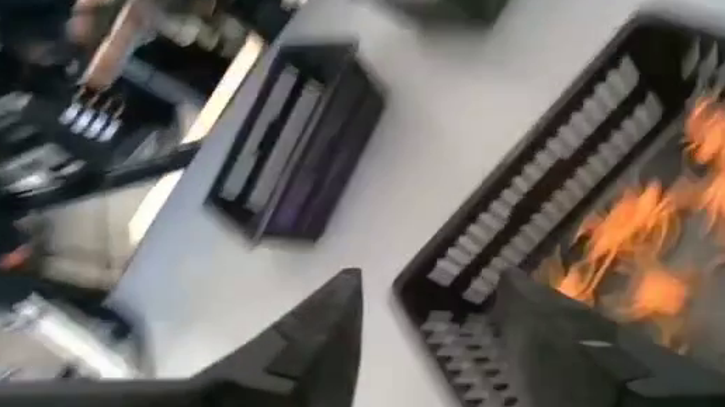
I'd like the distance from the camera to point 460,336. A rough figure will do.
192 millimeters.
Point 52,288 and the orange toys at pixel 632,225: which one is nearer to the camera?
The orange toys at pixel 632,225.
What's the distance from my viewpoint to point 453,77? A rough figure will do.
308 millimeters.
